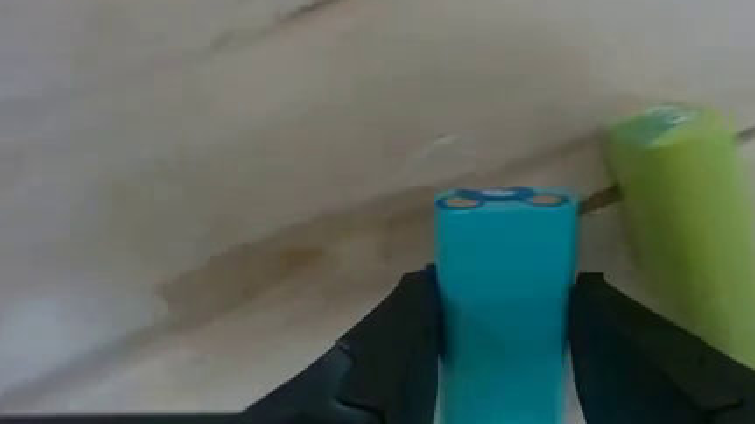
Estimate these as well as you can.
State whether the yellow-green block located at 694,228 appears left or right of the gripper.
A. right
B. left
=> A
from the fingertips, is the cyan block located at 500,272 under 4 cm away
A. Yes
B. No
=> A
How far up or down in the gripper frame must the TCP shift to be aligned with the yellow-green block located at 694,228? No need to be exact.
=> Up 2 cm.
